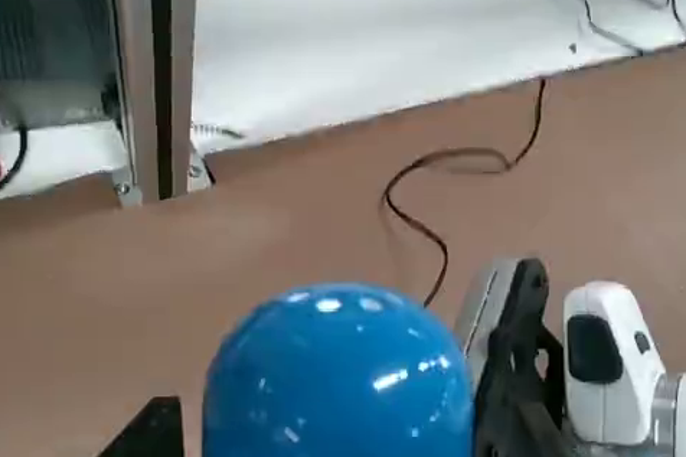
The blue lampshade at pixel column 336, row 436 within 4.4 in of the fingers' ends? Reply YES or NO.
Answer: YES
